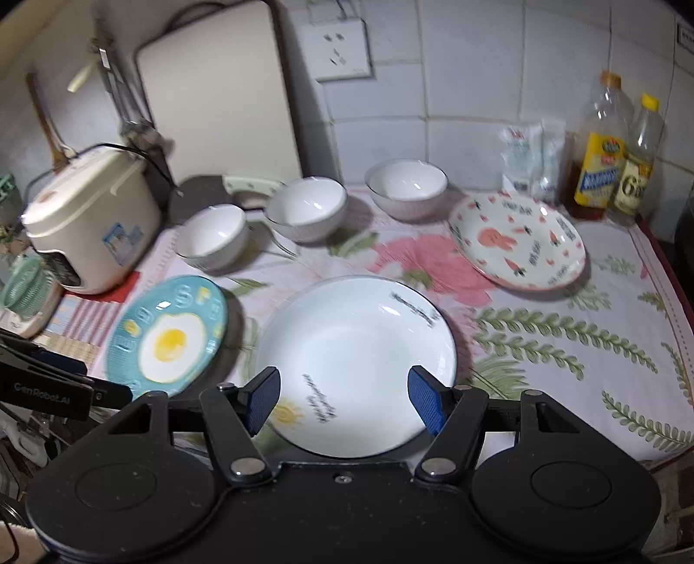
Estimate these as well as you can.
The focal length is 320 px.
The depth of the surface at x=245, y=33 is 332 millimetres.
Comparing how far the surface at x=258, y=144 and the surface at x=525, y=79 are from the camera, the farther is the surface at x=258, y=144.
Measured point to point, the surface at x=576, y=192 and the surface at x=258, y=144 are 532 millimetres apart.
